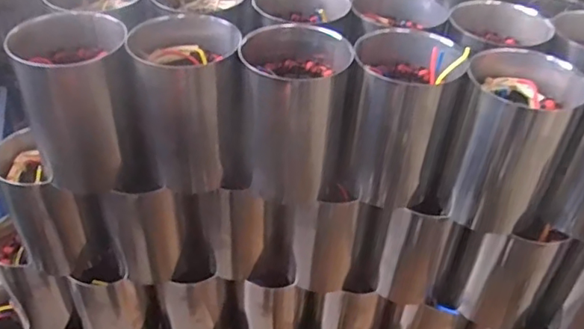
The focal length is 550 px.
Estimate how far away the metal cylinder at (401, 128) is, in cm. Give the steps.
Edges: (418, 30), (366, 202)
Physical size ≈ 16.1 cm
Size in the image = √((418 - 366)² + (202 - 30)²) = 180 px
Distance = focal length × physical size / size in the image = 550 × 16.1 / 180 = 49.2 cm
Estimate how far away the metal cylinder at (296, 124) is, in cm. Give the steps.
Edges: (296, 23), (296, 203)
Physical size ≈ 16.4 cm
Size in the image = 203 - 23 = 180 px
Distance = focal length × physical size / size in the image = 550 × 16.4 / 180 = 50.1 cm
